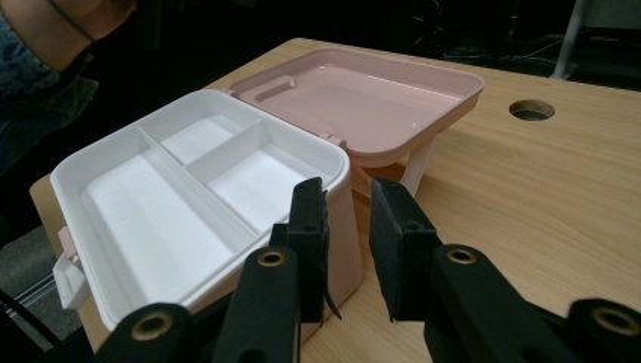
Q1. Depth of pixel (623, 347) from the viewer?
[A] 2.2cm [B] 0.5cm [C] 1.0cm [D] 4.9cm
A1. [D] 4.9cm

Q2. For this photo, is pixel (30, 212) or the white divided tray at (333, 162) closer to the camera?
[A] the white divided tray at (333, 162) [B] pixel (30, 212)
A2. [A] the white divided tray at (333, 162)

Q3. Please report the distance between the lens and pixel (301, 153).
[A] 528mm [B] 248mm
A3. [B] 248mm

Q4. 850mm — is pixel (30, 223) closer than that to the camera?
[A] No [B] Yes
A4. [A] No

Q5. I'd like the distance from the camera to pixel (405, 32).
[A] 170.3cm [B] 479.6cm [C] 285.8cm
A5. [A] 170.3cm

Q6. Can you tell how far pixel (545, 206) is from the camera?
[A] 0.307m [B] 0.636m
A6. [A] 0.307m

